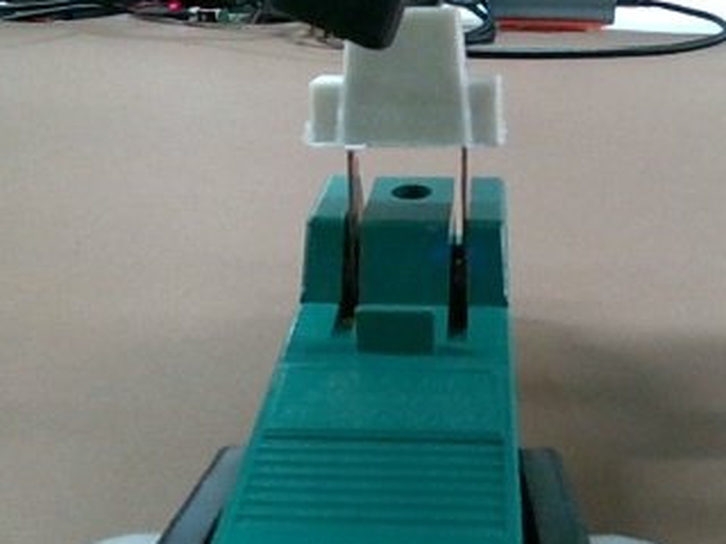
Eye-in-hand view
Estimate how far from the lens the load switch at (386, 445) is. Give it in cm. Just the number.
14.5
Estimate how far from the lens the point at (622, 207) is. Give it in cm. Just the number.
30.9
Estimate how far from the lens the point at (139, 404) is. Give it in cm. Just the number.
21.4
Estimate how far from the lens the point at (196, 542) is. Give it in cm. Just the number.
13.2
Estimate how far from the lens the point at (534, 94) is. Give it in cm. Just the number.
45.2
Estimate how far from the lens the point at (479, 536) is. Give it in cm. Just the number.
12.7
